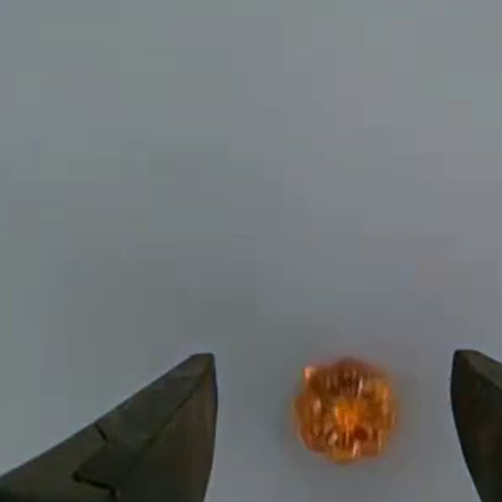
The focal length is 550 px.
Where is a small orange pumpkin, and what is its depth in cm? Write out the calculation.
Location: (344, 410)
Opposite edges: (344, 359), (344, 462)
Size in the image = 462 − 359 = 103 px
Actual size ≈ 2.3 cm
Depth = focal length × actual size ÷ size in the image = 550 × 2.3 ÷ 103 = 12.3 cm
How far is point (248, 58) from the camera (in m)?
0.128
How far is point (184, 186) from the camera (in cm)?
12.8
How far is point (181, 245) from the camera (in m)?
0.128
